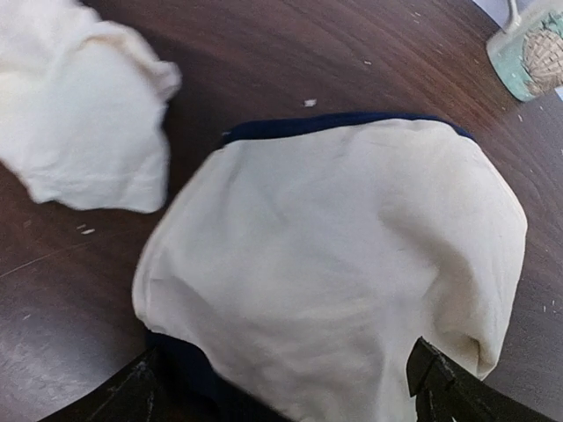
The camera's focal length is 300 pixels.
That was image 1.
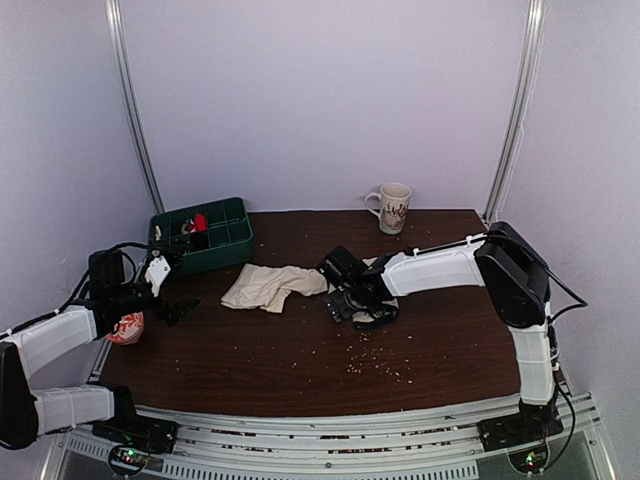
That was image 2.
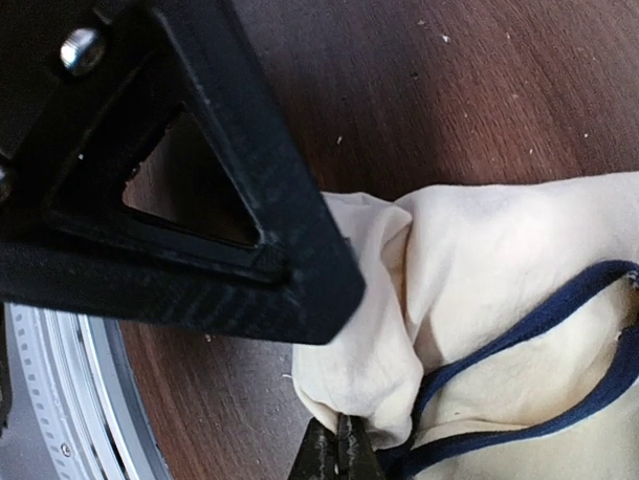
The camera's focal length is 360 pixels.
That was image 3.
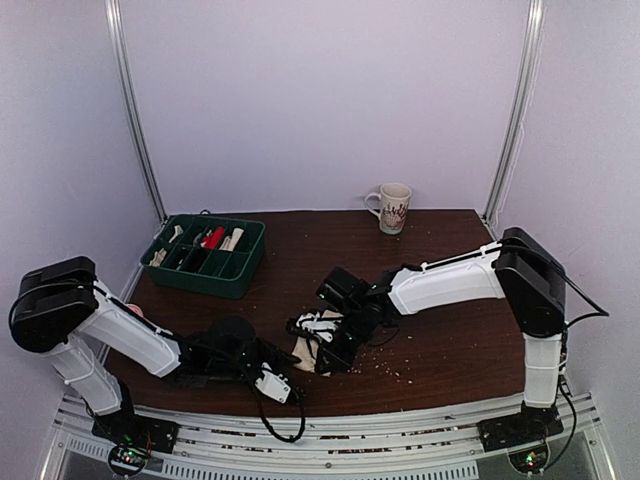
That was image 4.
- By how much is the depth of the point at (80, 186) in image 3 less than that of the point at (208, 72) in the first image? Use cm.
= 7
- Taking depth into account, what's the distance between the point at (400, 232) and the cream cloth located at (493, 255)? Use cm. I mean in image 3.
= 2
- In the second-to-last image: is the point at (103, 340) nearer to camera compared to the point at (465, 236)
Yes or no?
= No
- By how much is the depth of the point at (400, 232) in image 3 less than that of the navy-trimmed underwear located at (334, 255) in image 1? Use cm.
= 2
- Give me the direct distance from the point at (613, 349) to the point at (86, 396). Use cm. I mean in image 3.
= 23
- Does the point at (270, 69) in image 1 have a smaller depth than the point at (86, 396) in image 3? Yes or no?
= Yes
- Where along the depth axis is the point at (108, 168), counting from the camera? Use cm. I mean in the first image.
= 8
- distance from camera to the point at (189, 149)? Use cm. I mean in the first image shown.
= 11
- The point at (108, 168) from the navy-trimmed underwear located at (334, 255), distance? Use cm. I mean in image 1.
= 8
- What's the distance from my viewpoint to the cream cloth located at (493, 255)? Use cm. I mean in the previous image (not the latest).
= 8
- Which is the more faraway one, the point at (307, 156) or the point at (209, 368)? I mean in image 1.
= point at (307, 156)
